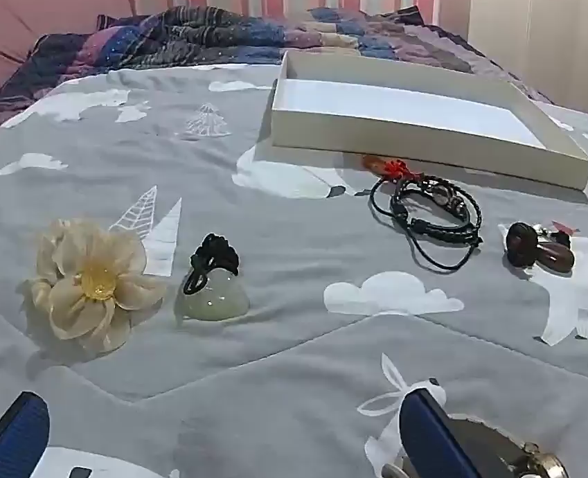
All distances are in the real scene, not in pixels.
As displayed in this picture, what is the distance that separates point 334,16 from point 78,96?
231.6cm

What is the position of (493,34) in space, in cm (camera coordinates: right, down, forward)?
(124.1, -123.0, 217.1)

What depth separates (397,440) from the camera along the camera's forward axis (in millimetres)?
165

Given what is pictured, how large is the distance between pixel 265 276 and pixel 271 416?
88mm

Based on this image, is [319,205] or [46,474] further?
[319,205]

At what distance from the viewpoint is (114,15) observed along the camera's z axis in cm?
238.6

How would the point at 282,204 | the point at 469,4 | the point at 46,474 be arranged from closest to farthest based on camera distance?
the point at 46,474 < the point at 282,204 < the point at 469,4

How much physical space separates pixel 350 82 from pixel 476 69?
1297 mm

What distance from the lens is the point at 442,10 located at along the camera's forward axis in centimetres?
254.5

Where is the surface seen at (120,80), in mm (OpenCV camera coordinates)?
(-236, -231, 545)

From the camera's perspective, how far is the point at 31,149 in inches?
14.47

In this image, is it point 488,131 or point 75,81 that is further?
point 75,81

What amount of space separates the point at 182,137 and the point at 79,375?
0.264 m

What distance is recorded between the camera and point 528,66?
7.402 feet

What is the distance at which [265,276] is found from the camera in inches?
9.54

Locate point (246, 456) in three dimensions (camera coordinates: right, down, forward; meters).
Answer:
(-0.017, 0.087, 0.155)

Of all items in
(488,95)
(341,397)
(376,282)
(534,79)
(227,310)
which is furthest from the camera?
(534,79)

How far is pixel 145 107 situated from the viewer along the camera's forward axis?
453 millimetres

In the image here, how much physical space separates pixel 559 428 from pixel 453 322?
0.085 meters

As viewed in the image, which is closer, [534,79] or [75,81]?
[75,81]

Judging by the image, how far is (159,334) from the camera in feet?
0.665

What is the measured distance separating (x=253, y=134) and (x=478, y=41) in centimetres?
241.9

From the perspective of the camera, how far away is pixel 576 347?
0.211 meters
